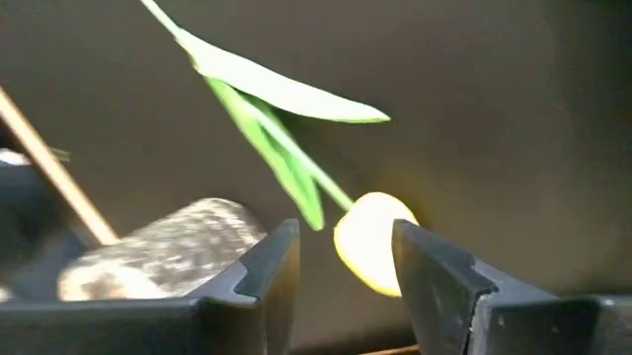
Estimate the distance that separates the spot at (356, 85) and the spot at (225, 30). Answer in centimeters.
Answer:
6.8 centimeters
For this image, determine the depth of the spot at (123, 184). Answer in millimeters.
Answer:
220 millimeters
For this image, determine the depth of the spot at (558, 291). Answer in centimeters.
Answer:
14.1 centimeters
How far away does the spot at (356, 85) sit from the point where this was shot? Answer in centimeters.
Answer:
13.8 centimeters
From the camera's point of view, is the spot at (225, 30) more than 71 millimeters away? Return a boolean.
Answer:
True
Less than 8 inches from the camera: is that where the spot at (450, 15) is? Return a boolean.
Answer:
True
